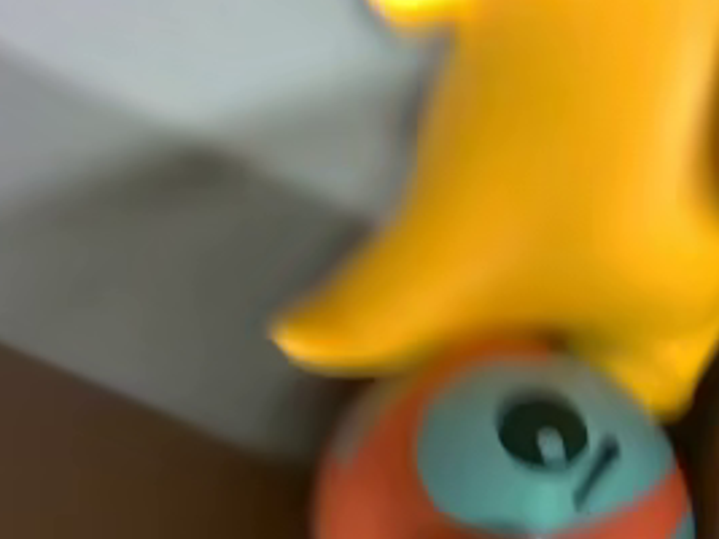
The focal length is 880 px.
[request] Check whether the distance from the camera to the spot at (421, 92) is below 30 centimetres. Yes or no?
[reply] Yes.
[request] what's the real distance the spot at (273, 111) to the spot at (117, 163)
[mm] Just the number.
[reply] 36
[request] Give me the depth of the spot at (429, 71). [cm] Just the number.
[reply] 18.3
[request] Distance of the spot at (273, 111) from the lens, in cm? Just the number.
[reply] 18.7
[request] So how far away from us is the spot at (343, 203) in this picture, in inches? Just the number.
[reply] 7.4
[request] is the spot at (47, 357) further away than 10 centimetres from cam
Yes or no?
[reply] Yes.
